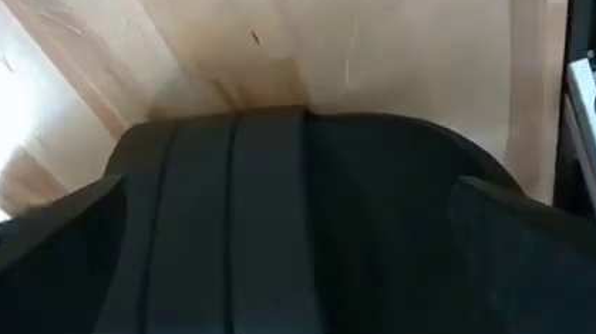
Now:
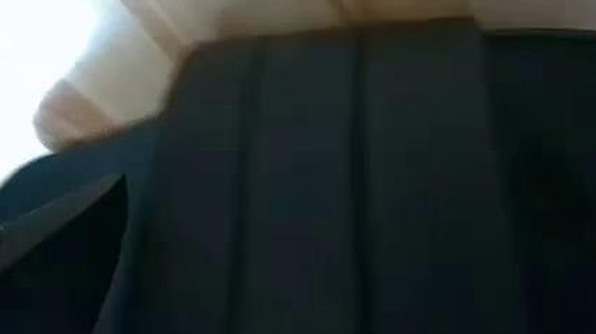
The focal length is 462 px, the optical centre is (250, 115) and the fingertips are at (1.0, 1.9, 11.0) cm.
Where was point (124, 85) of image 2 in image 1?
[77, 160]
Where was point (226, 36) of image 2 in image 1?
[152, 119]
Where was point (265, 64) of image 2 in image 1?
[175, 139]
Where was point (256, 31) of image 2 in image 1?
[172, 116]
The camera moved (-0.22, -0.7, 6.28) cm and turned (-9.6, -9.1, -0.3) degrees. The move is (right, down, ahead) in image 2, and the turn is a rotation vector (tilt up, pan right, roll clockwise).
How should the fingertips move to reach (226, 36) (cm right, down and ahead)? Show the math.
Same point in image 1: (152, 119)
Lens distortion: small
With the camera's turn undone = (152, 119) rotated by (9.6, 9.1, 0.3) degrees = (226, 41)
Shift in y = 41 − 36 = 5 px, too small to triangulate
Estimated depth ≈ 14.3 cm
Right of the camera = (x − centre x) × depth ÷ focal length = (226 − 250) × 14.3 ÷ 462 = -0.7 cm
Down from the camera = (y − centre y) × depth ÷ focal length = (36 − 115) × 14.3 ÷ 462 = -2.4 cm
Offset = (right, down, depth) − fingertips = (-0.7, -2.4, 14.3) − (1.0, 1.9, 11.0) = (-1.7, -4.3, 3.3) cm
If I closed now, would that point be between the fingertips? no
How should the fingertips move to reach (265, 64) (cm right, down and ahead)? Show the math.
Same point in image 1: (175, 139)
Lens distortion: small, but the shift is too small to rely on once the turn is undone
Estimated depth ≈ 12.3 cm
Right of the camera = (x − centre x) × depth ÷ focal length = (265 − 250) × 12.3 ÷ 462 = 0.4 cm
Down from the camera = (y − centre y) × depth ÷ focal length = (64 − 115) × 12.3 ÷ 462 = -1.4 cm
Offset = (right, down, depth) − fingertips = (0.4, -1.4, 12.3) − (1.0, 1.9, 11.0) = (-0.6, -3.3, 1.3) cm
If I closed now, would that point be between the fingertips? no
